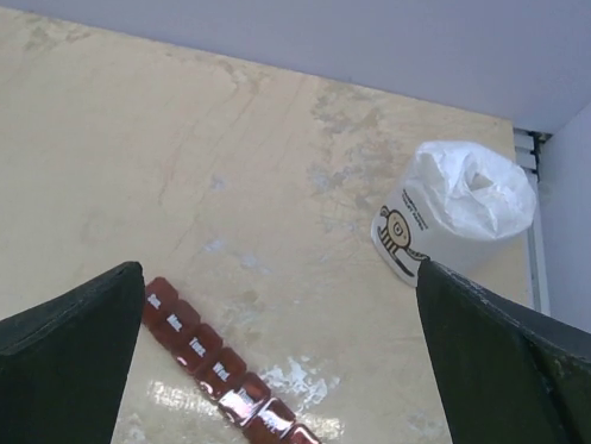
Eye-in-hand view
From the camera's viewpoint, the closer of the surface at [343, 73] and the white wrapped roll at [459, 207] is the white wrapped roll at [459, 207].
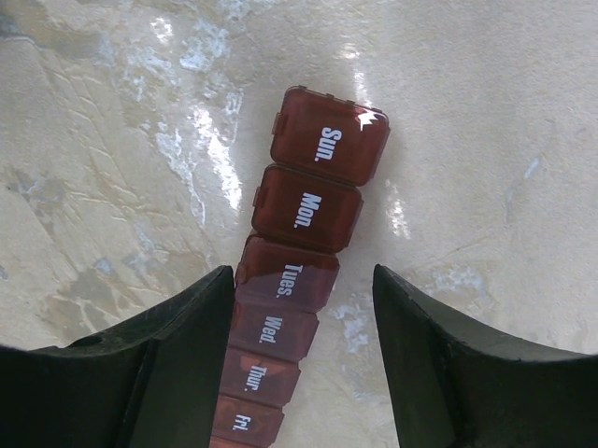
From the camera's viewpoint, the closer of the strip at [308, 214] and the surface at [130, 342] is the surface at [130, 342].
